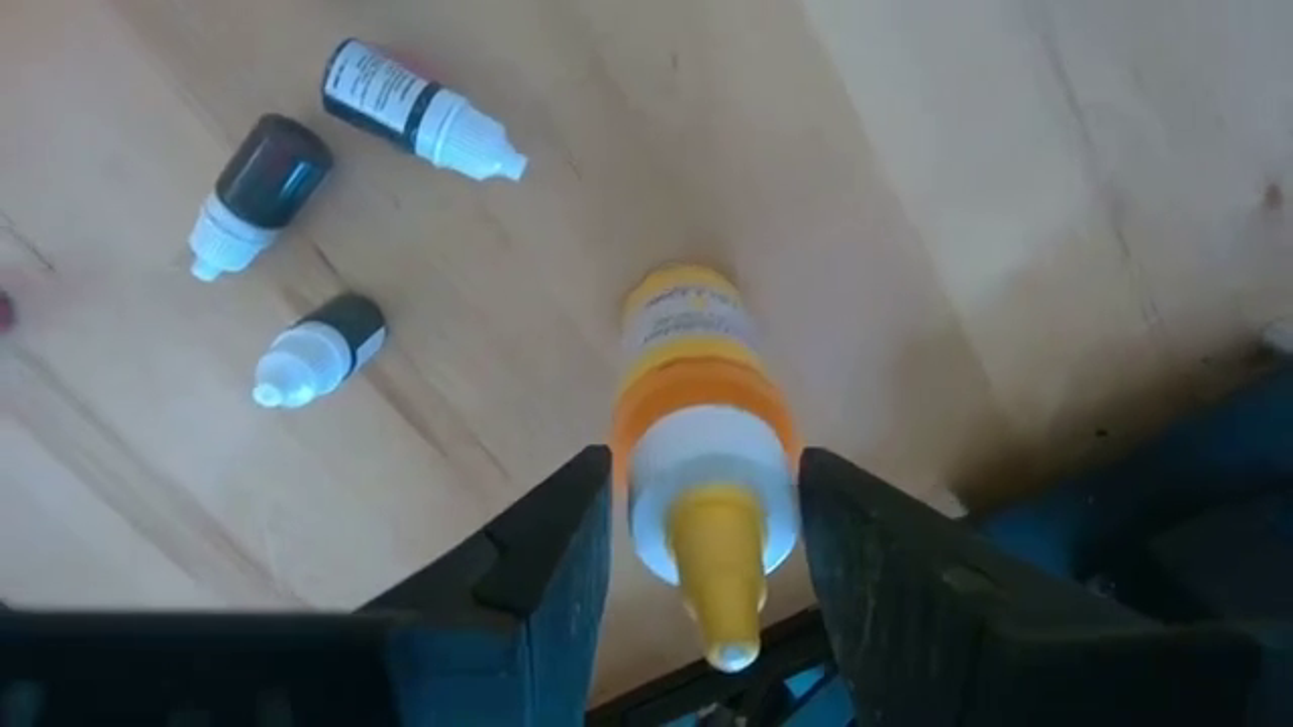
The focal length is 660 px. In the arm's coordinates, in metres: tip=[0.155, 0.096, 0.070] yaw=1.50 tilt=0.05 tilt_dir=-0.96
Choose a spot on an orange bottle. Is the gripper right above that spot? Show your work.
Orange bottle: pixel (687, 437)
Spot straight below the gripper: (710, 474)
Offset right in the image: about -0.004 m
Offset up in the image: about 0.009 m
Image right, in the arm's axes = (cos(yaw), sin(yaw)) = (cos(1.50), sin(1.50)) = (0.071, 0.997)
Image up, in the arm's axes = (-sin(yaw), cos(yaw)) = (-0.997, 0.071)
Move = offset right * image right + offset up * image up = -0.004 * (0.071, 0.997) + 0.009 * (-0.997, 0.071) = (-0.009, -0.003) m
Target = tip + move = (0.155, 0.096) + (-0.009, -0.003) = (0.146, 0.093) m
Distance to move = sqrt((-0.009)^2 + (-0.003)^2) = 0.009 m
Lined up (within 0.02 m)? 0.009 < 0.02, so yes
